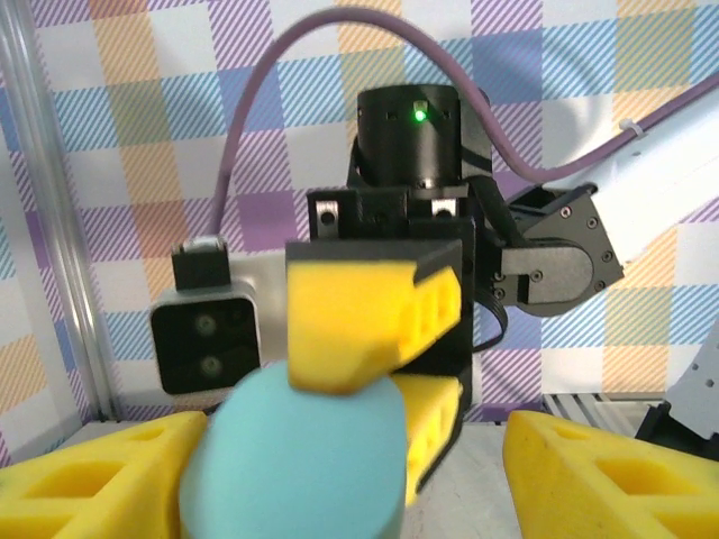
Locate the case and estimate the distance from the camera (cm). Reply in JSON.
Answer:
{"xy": [298, 466], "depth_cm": 7.9}

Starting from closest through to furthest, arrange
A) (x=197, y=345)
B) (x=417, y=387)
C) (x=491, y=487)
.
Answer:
(x=417, y=387)
(x=197, y=345)
(x=491, y=487)

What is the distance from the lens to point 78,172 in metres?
0.688

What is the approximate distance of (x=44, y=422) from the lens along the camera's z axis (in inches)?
26.17

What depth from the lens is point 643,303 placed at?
24.38 inches

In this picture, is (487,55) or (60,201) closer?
(487,55)

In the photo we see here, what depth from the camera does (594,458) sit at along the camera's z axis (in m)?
0.069

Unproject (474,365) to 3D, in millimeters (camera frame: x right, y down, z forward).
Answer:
(186, 145, 675)

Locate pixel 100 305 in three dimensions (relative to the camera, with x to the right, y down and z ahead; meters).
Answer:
(-0.428, 0.059, 0.741)

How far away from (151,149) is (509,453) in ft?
2.296

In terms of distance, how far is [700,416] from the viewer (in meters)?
0.315

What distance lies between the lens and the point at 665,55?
0.547 meters

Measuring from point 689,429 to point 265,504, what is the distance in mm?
369

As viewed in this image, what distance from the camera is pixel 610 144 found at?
26.6 cm

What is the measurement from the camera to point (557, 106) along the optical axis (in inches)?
22.71

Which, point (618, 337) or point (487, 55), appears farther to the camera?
point (618, 337)

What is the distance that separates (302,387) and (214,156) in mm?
623

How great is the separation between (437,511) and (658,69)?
23.53 inches
